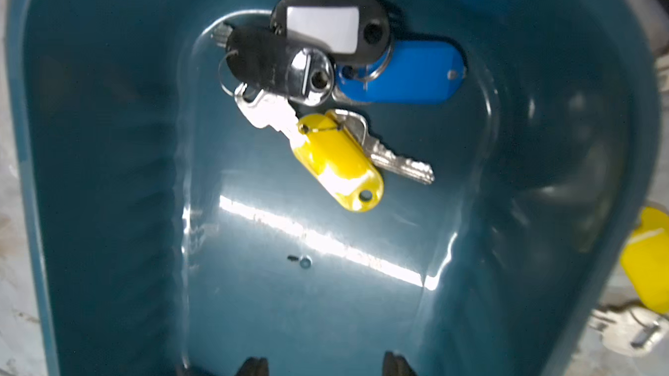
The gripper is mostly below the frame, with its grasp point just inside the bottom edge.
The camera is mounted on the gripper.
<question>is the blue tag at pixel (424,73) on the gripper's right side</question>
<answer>yes</answer>
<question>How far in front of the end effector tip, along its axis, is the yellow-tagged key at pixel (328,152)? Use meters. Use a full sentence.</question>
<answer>Counting only the direction the gripper points, the yellow-tagged key at pixel (328,152) is ahead of the jaw tips by 0.068 meters.</answer>
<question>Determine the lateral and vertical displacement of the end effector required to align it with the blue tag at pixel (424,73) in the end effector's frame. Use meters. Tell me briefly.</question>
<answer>You'd move 0.036 meters right and 0.067 meters up.</answer>
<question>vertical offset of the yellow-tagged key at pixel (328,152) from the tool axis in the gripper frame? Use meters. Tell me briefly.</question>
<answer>It's 0.037 meters up.</answer>
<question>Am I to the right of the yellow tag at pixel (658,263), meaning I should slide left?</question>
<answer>no</answer>
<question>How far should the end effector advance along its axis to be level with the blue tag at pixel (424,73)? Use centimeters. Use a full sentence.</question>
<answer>For the fingertips to be even with the blue tag at pixel (424,73), the arm must advance 6.8 centimeters.</answer>
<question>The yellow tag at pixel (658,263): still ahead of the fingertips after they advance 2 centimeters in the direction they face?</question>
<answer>yes</answer>
